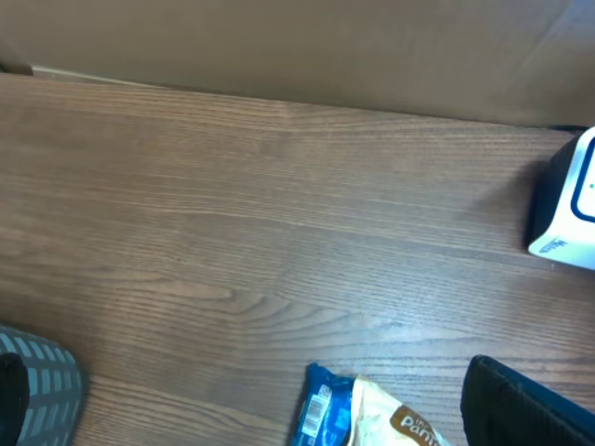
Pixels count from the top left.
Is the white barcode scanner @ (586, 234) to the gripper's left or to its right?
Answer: right
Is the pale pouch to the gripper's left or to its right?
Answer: right
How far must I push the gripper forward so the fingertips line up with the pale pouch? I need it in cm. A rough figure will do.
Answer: roughly 19 centimetres
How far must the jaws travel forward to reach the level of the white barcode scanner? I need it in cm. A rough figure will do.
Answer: roughly 28 centimetres
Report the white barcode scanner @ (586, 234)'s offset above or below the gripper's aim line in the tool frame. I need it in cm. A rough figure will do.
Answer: down 10 centimetres
